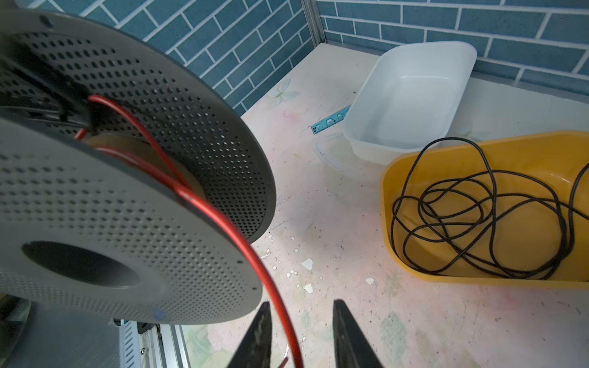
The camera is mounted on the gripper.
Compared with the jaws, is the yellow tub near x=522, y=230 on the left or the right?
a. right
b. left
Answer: a
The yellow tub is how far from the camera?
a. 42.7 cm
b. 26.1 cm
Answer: b
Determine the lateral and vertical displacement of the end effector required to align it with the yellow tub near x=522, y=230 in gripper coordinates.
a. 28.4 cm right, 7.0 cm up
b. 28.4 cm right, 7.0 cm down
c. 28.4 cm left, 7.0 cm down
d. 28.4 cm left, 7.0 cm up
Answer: b
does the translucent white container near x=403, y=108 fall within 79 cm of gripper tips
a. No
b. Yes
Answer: b
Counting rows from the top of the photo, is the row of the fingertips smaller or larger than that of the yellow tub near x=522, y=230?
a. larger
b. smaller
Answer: a
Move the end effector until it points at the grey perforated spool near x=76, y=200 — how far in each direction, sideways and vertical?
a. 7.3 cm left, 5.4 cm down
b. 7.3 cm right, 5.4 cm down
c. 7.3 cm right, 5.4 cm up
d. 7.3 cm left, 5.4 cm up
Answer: d
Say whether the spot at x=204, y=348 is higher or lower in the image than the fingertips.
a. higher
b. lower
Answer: b
